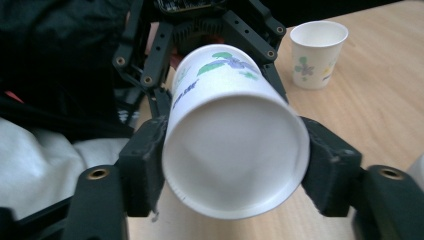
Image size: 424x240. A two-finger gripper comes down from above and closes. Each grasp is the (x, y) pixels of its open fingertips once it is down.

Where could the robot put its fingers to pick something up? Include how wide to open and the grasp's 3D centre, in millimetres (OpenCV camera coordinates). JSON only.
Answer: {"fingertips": [[282, 50], [350, 52]], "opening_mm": 90, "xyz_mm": [151, -100, 313]}

